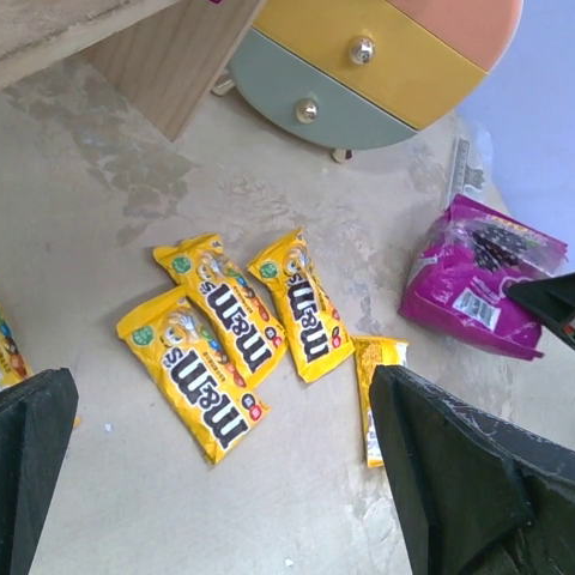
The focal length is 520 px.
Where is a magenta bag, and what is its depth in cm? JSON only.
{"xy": [488, 252], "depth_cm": 49.6}
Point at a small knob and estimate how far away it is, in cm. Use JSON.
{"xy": [361, 53], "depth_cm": 42.3}
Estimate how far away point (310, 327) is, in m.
0.438
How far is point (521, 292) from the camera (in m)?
0.471
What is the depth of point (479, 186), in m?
0.670
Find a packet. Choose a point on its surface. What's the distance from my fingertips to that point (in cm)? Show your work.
Where the fingertips would meet: at (223, 379), depth: about 14.8 cm
Packet: at (283, 266), depth: about 42.8 cm
Ahead = object depth - fingertip depth = 42.8 - 14.8 = 28.0 cm
Right of the fingertips: about 3.5 cm
Down from the fingertips: about -4.7 cm
Total distance = sqrt(ahead^2 + right^2 + down^2) = sqrt(28.0^2 + 3.5^2 + (-4.7)^2) = 28.6 cm
